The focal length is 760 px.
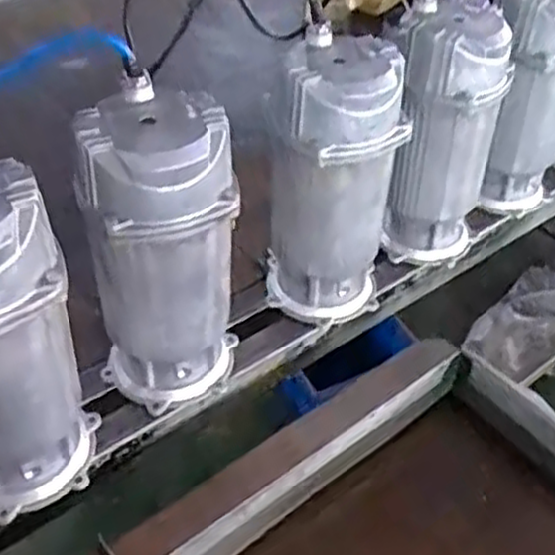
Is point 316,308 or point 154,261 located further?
point 316,308

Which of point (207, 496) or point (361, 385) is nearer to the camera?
point (207, 496)

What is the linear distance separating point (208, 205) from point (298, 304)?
0.904 ft

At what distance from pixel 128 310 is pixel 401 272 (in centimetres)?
38.7

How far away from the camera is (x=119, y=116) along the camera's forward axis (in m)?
0.623

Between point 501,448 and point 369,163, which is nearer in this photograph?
point 369,163

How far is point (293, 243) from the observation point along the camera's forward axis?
827mm

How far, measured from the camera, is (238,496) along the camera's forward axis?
71.0 centimetres

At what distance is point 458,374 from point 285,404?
0.200m

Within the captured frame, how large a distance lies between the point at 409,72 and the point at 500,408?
0.372m

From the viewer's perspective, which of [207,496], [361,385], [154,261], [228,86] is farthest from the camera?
[228,86]

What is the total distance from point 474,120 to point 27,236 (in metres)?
0.491

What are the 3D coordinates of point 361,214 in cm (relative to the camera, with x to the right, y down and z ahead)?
(8.7, -6.5, 78.4)

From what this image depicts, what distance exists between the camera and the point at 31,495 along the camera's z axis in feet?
2.282

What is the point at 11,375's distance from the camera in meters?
0.578

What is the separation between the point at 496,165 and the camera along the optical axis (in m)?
0.984

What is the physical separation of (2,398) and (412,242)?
529 millimetres

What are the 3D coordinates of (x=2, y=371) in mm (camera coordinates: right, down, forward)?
(-201, 69, 572)

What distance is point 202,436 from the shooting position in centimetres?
82.6

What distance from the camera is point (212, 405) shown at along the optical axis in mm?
796

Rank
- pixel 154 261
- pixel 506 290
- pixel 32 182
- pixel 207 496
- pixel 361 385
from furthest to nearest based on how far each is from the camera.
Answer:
pixel 506 290 > pixel 361 385 > pixel 207 496 > pixel 154 261 > pixel 32 182

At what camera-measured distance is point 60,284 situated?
1.849 ft

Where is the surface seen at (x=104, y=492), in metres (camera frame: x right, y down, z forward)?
(-0.173, 0.216, 0.786)
